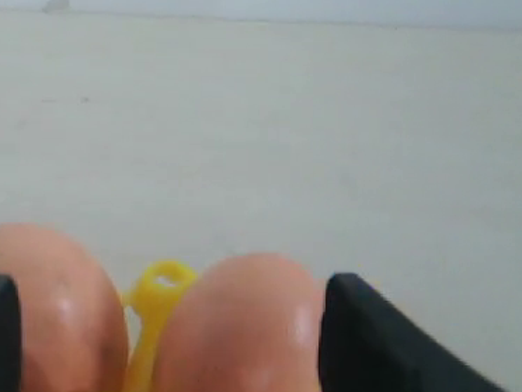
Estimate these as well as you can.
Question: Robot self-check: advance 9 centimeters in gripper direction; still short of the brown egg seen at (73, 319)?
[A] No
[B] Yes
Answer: [A]

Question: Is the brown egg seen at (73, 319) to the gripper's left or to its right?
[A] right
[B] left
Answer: [B]

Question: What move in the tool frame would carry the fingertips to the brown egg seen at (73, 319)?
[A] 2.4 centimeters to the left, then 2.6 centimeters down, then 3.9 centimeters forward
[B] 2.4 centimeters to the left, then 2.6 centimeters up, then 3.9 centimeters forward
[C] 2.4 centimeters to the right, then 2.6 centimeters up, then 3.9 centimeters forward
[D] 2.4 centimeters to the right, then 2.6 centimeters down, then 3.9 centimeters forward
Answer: [A]

